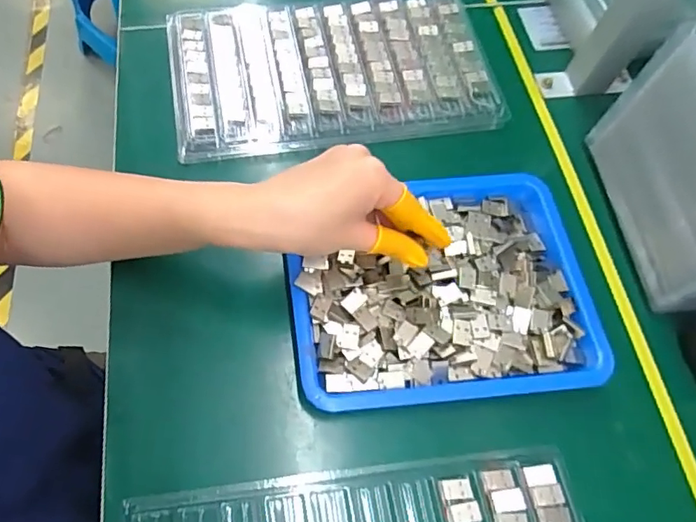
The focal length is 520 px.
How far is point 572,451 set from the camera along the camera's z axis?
1.255 feet

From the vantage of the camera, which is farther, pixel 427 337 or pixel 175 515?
pixel 427 337

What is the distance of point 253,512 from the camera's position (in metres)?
0.330

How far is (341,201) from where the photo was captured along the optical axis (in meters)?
0.305

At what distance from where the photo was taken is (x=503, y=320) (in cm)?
39.6

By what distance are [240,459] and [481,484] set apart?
0.161 metres

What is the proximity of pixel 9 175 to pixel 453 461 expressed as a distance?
1.194 ft

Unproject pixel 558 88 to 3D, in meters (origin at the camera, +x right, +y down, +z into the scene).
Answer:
(0.194, -0.163, 0.524)

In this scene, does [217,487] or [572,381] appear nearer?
[217,487]

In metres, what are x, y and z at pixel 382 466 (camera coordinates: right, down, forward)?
(0.021, 0.140, 0.359)

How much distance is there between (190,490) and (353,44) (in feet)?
1.345

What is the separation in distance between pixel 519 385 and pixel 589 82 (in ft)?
1.001

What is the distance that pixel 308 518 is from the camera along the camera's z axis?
1.106 feet

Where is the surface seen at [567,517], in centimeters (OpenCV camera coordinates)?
(13.7, 16.4, 35.7)

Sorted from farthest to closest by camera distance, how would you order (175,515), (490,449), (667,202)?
(667,202), (490,449), (175,515)

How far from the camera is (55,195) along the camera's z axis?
1.072ft

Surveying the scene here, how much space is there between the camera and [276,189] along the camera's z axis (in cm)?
31.2

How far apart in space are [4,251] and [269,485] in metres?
0.254

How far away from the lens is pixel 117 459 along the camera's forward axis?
0.328 metres

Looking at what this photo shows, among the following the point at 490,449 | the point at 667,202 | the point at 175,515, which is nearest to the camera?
the point at 175,515

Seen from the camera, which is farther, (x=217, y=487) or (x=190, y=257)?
(x=190, y=257)

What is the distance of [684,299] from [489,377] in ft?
0.511

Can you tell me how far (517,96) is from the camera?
0.518 meters
